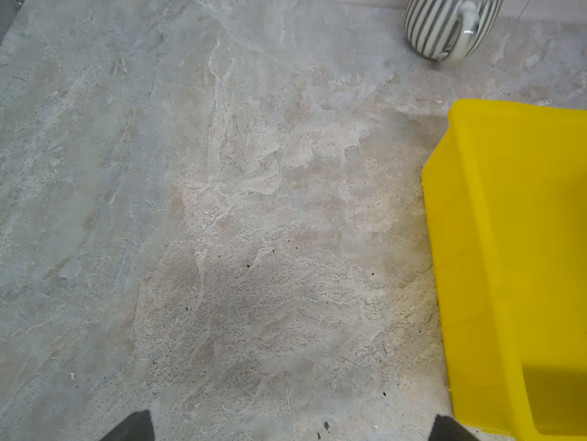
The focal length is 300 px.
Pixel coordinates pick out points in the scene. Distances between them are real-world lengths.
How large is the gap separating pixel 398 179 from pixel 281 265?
142 mm

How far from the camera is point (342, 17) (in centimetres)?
39.8

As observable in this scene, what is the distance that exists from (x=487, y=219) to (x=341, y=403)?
0.515ft

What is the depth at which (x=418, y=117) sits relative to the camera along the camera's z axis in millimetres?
330

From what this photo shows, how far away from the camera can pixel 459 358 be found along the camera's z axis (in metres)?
0.201

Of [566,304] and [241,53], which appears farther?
[241,53]

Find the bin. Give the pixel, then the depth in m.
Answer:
(571,248), 0.272 m

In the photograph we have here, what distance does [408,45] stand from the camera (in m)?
0.382

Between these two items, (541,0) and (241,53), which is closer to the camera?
(241,53)

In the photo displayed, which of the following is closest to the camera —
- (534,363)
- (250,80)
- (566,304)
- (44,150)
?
(534,363)

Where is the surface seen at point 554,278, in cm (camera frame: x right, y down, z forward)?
(23.4, 4.9, 25.8)

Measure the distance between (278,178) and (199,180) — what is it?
0.238ft

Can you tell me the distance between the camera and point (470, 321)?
19.4 centimetres

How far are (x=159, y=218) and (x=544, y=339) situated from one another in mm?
336

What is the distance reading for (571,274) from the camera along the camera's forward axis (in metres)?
0.261

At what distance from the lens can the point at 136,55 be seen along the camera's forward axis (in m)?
0.346

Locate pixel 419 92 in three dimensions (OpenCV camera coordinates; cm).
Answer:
(14.4, -13.6, 34.7)

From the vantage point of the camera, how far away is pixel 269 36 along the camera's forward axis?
1.226 ft
